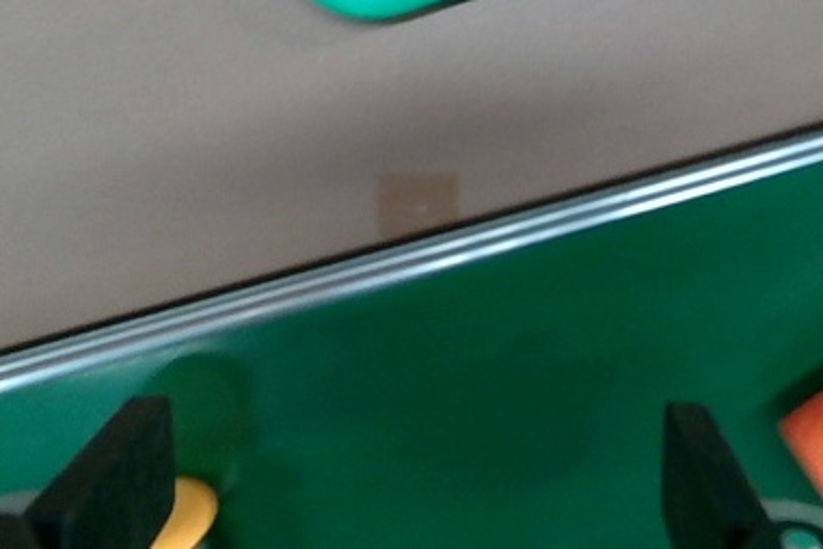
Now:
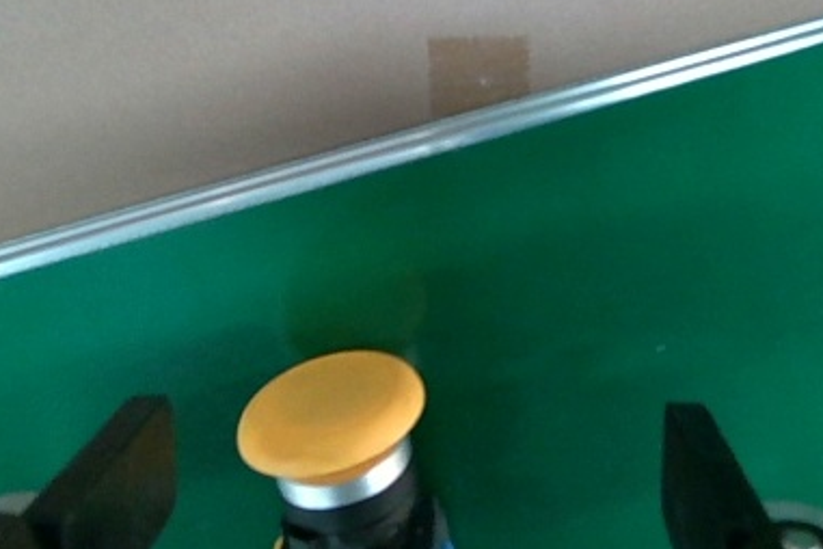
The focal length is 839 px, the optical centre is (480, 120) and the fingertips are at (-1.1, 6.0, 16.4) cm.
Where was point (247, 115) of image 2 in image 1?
[227, 235]
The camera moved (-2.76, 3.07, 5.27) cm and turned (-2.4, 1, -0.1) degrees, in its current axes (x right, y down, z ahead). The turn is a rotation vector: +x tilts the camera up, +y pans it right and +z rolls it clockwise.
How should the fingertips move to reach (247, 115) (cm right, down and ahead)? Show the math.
Same point in image 1: (227, 235)
Lens distortion: small
With the camera's turn undone = (227, 235) rotated by (2.4, -1, 0.1) degrees = (212, 199)
Disparity in y = 199 - 115 = 84 px
Pixels from centre = 199 - 120 = 79 px
Depth = (focal length * move down - pixels from centre * move ahead) / disparity = (839 * 3.07 - 79 * 5.27) / 84 = (2575.73 - 416.33) / 84 = 2159.4 / 84 = 25.7 cm
Right of the camera = (x - centre x) * depth / focal length = (247 - 480) * 25.7 / 839 = -7.1 cm
Down from the camera = (y - centre y) * depth / focal length = (115 - 120) * 25.7 / 839 = -0.2 cm
Offset = (right, down, depth) - fingertips = (-7.1, -0.2, 25.7) - (-1.1, 6.0, 16.4) = (-6.0, -6.2, 9.3) cm
Between the fingers? no
